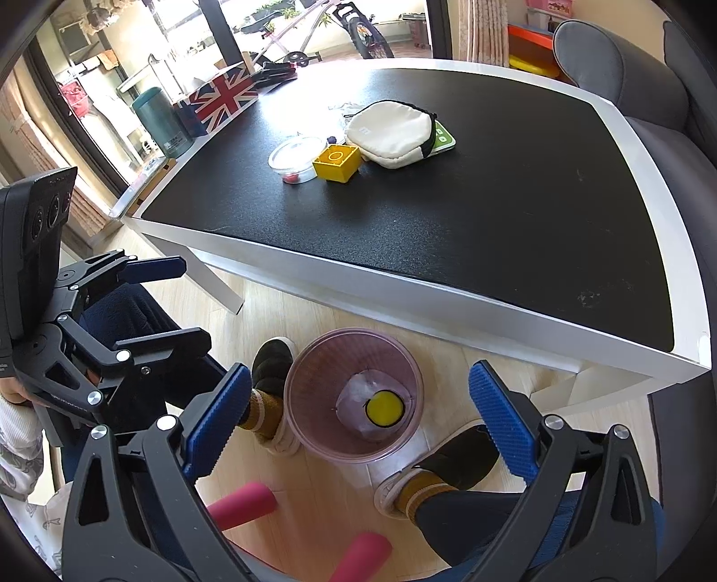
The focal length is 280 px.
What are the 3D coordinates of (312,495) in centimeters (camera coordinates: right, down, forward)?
(-10.0, 44.8, 47.4)

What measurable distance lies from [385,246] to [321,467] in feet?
1.735

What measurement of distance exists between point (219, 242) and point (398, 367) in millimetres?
413

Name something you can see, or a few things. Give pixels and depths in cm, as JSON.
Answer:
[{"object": "green card", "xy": [444, 137], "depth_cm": 22.8}]

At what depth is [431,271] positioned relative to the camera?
17.3 cm

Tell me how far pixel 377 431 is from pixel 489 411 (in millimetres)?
482

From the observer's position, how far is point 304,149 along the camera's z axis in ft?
0.784

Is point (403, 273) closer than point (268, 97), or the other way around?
point (403, 273)

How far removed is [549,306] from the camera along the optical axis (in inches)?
5.65

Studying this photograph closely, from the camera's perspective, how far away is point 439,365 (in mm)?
569

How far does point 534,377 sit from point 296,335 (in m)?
0.578

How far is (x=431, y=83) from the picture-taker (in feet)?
1.085

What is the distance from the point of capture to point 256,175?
10.89 inches

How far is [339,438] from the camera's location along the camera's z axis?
46.4 centimetres

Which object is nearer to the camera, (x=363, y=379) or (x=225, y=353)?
(x=363, y=379)

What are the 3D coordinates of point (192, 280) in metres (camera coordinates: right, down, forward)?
(-0.393, -0.024, 0.574)

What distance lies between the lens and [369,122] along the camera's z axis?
0.228 metres

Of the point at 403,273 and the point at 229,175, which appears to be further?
the point at 229,175
